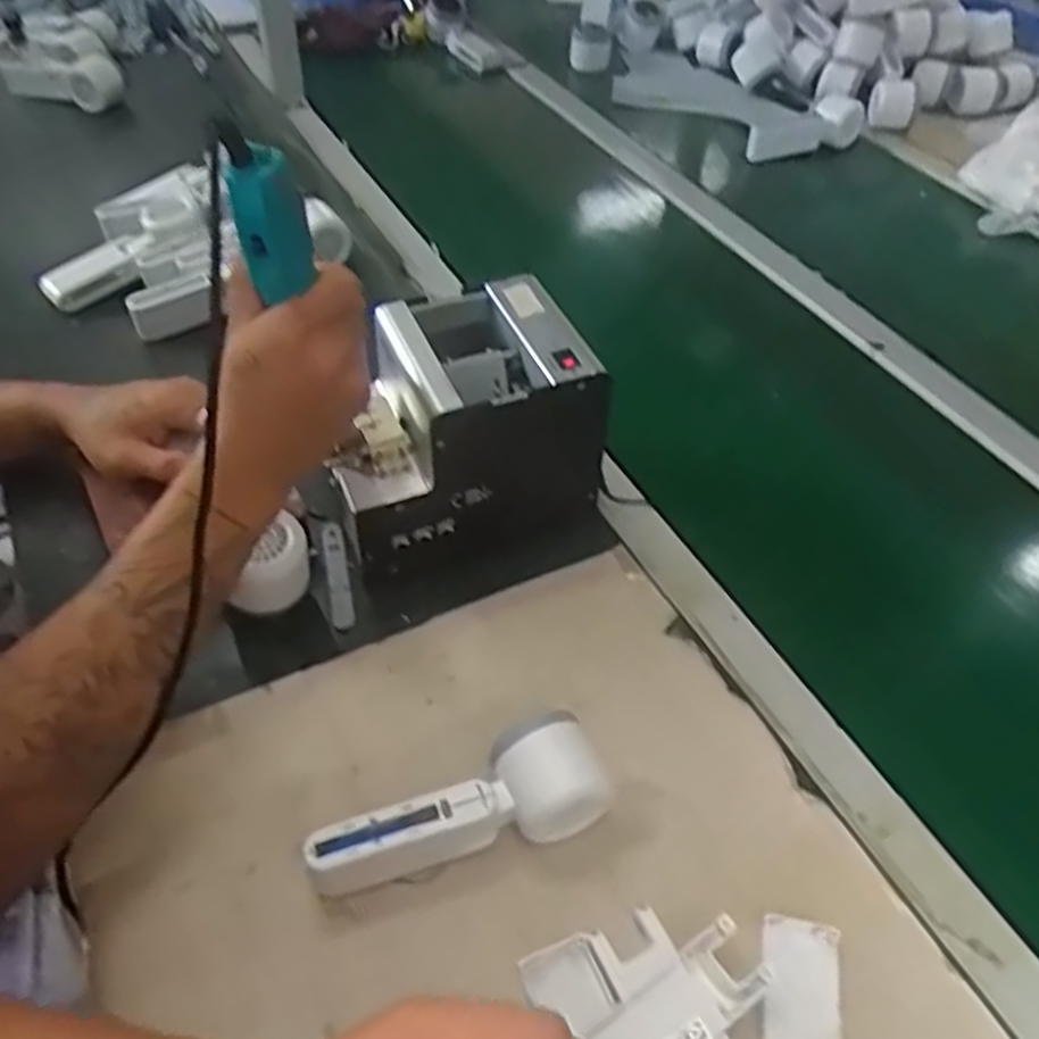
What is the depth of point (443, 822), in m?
0.470
